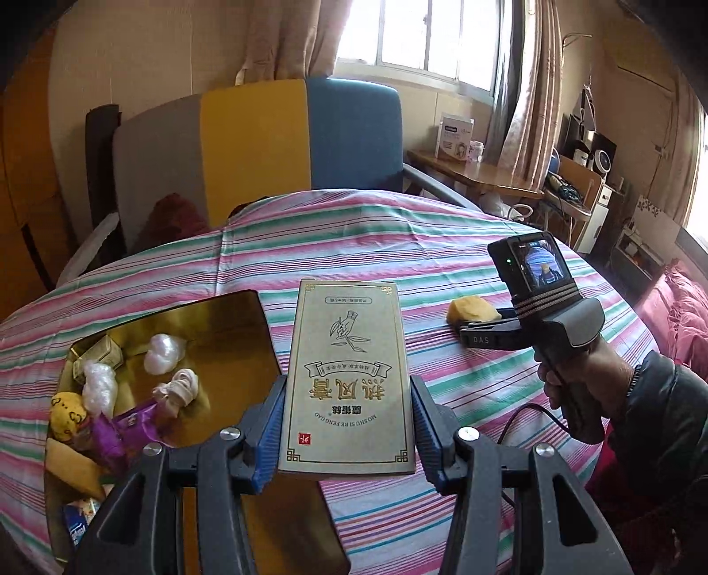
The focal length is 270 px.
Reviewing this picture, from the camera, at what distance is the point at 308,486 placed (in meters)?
0.185

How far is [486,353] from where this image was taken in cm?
30.4

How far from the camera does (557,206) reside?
1253 mm

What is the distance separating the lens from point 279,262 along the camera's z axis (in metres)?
0.411

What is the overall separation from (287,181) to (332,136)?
23.0 centimetres

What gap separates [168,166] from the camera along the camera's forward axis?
0.690m

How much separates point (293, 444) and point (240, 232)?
443 millimetres

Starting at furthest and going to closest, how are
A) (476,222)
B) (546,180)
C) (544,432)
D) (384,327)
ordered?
(546,180), (476,222), (544,432), (384,327)

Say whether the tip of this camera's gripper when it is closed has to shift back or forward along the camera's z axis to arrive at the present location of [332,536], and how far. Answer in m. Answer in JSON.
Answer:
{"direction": "forward", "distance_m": 0.023}

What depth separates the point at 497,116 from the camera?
3.765 feet

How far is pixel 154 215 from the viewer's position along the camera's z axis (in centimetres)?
74.0

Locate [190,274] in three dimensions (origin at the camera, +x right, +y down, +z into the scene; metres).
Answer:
(-0.252, -0.056, 0.381)

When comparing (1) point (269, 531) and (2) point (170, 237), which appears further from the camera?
(2) point (170, 237)

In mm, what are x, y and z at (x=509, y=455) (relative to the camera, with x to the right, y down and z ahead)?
(51, 46, 66)

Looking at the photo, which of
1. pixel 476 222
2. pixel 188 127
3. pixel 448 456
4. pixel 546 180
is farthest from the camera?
pixel 546 180

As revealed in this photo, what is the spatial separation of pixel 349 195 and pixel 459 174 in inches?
26.42

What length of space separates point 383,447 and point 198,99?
1.073 metres

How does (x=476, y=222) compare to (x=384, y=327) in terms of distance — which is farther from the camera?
(x=476, y=222)

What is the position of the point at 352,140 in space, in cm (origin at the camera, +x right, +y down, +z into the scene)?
(1.6, -60.7, 84.8)

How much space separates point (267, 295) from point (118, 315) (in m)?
0.250

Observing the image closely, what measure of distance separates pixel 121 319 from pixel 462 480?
17.55 inches

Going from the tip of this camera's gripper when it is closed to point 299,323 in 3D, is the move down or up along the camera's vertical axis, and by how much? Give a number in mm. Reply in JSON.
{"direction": "up", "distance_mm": 28}

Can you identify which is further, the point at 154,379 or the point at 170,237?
the point at 170,237

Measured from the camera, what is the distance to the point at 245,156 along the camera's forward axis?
76.8cm

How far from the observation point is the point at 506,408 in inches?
9.60

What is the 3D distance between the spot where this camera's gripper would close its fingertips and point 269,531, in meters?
0.154

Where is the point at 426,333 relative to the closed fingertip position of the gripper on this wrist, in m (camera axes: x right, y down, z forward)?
(0.097, -0.005, 0.195)
